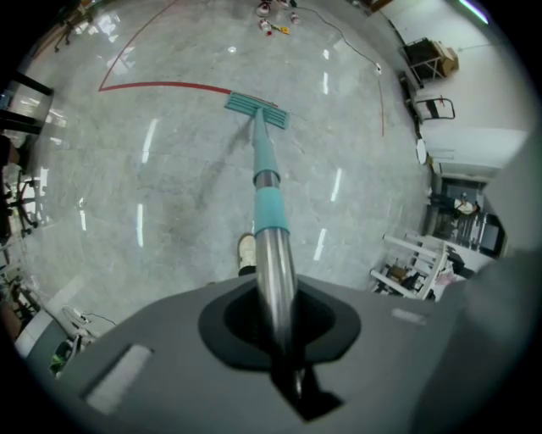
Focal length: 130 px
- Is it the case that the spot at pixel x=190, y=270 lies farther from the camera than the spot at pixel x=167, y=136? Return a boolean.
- true
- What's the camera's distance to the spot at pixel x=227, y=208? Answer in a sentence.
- The z-distance from the camera to the spot at pixel x=227, y=208 is 61.0 cm.
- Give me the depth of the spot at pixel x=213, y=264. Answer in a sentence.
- The camera is separated from the spot at pixel x=213, y=264 by 64.4 cm.
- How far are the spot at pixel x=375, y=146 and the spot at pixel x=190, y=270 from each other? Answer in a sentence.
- Going straight from the spot at pixel x=375, y=146 to the spot at pixel x=190, y=270 covers 169.6 cm.
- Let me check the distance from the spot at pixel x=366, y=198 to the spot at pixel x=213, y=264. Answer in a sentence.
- The distance of the spot at pixel x=366, y=198 from the spot at pixel x=213, y=264 is about 124.1 cm.
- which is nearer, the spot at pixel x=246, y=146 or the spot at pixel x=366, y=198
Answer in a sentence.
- Of the spot at pixel x=246, y=146 and the spot at pixel x=366, y=198, the one in front from the camera's view is the spot at pixel x=246, y=146.
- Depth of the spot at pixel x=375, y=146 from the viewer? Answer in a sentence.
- Judging by eye, the spot at pixel x=375, y=146 is 87.8 cm from the camera.
